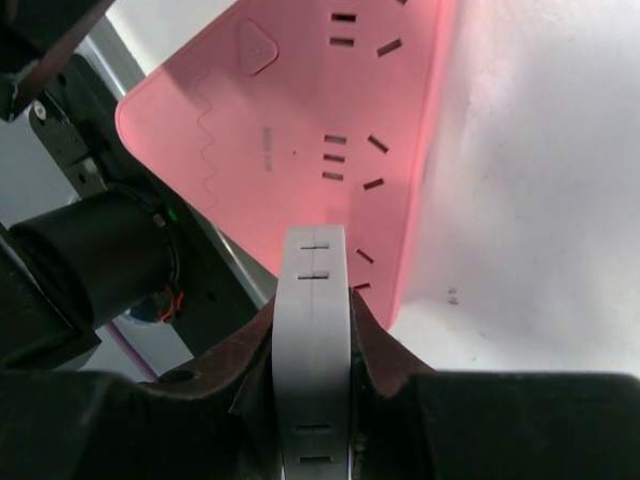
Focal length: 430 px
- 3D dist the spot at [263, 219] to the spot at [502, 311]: 0.10 metres
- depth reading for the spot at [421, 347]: 0.20 metres
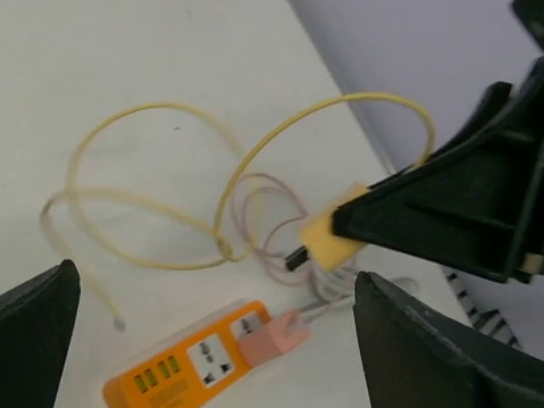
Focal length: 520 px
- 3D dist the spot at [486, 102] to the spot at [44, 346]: 0.26 metres
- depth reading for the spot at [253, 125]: 0.63 metres
